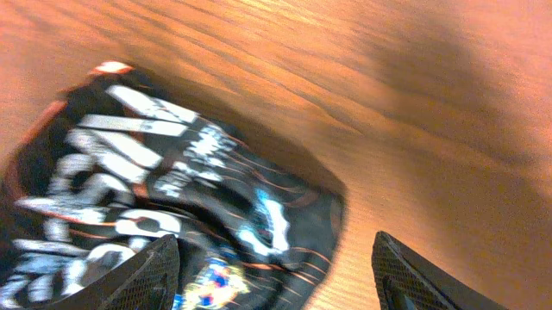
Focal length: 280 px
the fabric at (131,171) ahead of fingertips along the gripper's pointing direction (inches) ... 3.7
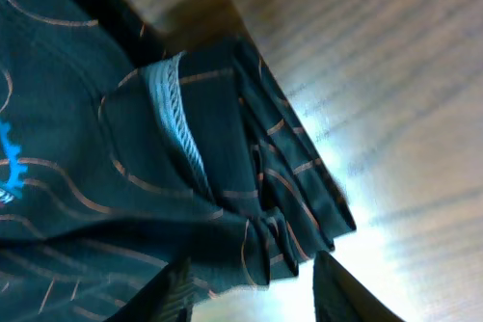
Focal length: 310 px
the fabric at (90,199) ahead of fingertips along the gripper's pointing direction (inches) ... 1.4
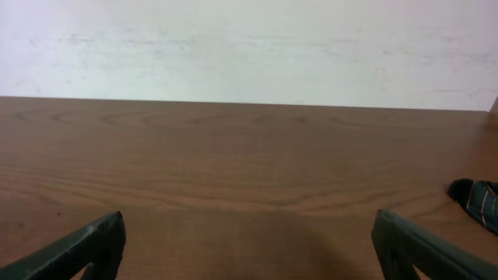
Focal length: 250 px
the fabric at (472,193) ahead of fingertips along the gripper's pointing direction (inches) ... 7.6
